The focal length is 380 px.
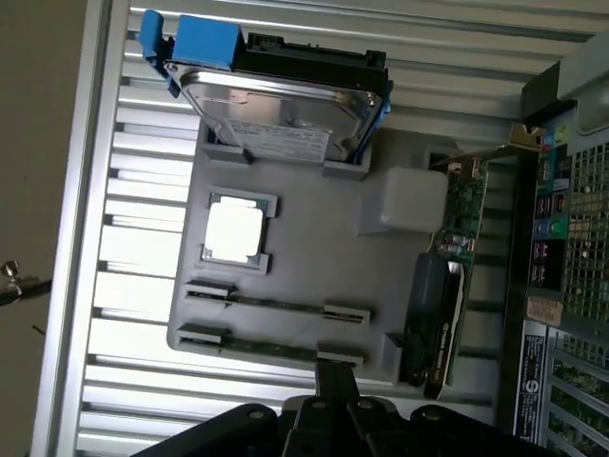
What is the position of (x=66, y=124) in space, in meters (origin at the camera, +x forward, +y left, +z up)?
(1.236, 0.793, 0.363)

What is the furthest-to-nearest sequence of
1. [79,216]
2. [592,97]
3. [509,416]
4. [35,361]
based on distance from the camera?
[35,361]
[79,216]
[509,416]
[592,97]

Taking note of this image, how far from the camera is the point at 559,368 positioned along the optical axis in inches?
11.08

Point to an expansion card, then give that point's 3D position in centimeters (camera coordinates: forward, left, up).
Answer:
(447,276), at (23.7, -9.1, -2.8)

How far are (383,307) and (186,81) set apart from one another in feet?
0.734

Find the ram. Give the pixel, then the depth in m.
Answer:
[271,347], 0.300 m

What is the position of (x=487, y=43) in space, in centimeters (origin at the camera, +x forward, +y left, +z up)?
(32.3, -16.1, 16.6)

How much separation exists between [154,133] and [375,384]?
0.936 ft

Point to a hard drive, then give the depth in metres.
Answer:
(286, 106), 0.181 metres

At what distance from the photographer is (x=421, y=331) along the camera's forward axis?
10.13 inches

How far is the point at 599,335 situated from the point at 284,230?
22.2 cm

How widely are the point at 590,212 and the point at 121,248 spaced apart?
353 millimetres

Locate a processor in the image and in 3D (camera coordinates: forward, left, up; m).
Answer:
(235, 231), at (0.296, 0.054, 0.001)

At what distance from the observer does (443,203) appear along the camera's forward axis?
172 millimetres

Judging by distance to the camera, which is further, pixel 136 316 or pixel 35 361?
pixel 35 361

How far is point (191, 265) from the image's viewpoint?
309mm

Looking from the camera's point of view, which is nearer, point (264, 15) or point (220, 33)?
point (220, 33)

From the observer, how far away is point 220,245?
0.296 meters

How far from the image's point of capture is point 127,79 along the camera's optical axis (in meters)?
0.325

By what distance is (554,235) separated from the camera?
10.85 inches

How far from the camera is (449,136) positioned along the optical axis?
0.322 m

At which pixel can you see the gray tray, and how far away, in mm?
(314,258), 309 mm
